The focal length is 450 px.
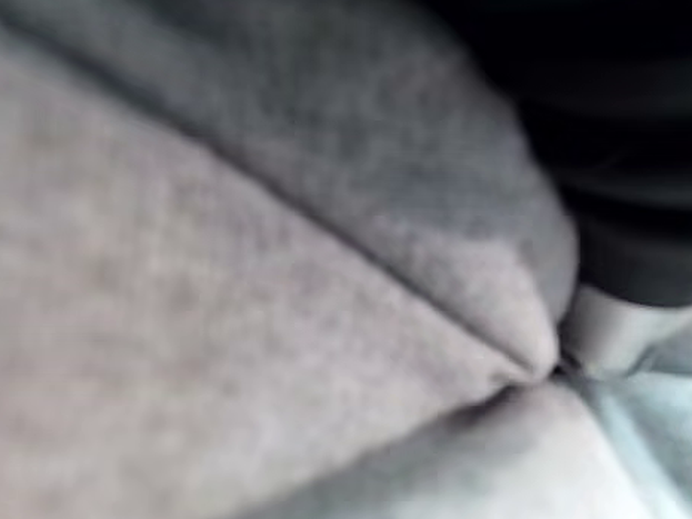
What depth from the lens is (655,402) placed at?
76mm

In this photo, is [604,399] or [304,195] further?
[604,399]

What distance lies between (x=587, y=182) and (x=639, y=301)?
0.081 ft

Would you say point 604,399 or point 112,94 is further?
point 604,399

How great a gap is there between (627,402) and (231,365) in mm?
74

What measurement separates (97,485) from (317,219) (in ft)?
0.11

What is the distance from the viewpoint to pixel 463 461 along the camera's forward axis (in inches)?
2.22

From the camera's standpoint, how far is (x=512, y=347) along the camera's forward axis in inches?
2.54

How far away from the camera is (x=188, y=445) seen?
46 millimetres

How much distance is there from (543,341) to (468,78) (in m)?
0.04

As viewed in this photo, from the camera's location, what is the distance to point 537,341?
0.07m

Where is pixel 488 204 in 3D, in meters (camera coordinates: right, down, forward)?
(0.018, -0.007, 0.055)

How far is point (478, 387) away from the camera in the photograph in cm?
6.4

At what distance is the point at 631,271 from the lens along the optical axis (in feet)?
0.19

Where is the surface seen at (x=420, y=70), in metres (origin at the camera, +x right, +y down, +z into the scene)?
(0.008, -0.020, 0.049)

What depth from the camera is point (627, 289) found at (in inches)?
2.43

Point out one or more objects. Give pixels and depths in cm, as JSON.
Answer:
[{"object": "grey cushion", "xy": [213, 378], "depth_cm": 4.9}]
